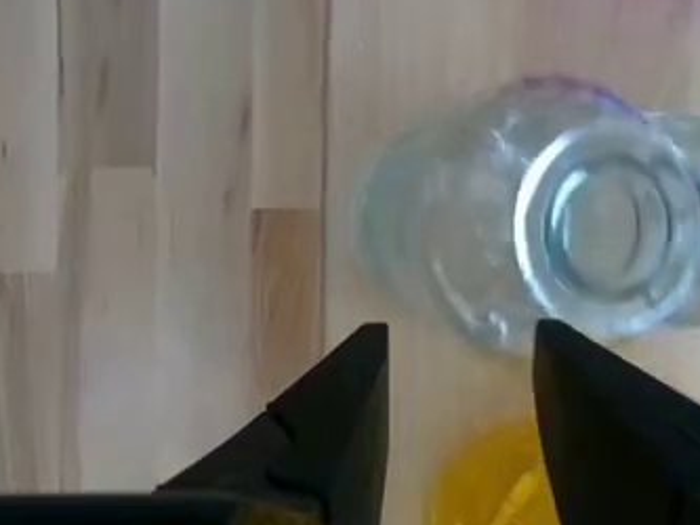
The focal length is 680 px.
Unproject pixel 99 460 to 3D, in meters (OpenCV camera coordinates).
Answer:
(-0.118, 0.094, 0.336)

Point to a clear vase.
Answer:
[598,234]

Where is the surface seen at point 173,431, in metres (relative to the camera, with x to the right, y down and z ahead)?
(-0.084, 0.082, 0.341)

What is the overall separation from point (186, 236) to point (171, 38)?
0.09 metres

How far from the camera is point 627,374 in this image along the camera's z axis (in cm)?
8.2

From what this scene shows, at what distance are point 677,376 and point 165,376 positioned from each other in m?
0.23

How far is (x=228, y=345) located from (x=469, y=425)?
0.16 metres

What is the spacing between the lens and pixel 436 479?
0.689 feet

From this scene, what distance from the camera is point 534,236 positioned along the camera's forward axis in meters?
0.17

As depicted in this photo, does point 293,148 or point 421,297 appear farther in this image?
point 293,148

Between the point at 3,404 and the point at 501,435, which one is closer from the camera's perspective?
the point at 501,435

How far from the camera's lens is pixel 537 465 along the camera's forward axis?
0.20 metres

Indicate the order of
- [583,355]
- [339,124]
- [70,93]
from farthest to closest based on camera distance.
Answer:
[70,93]
[339,124]
[583,355]

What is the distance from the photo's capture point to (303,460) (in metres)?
0.06

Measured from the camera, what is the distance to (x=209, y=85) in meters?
0.33

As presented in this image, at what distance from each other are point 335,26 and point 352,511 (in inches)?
6.16

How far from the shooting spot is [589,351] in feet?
0.29

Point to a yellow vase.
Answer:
(490,494)

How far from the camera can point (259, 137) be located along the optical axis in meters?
0.34
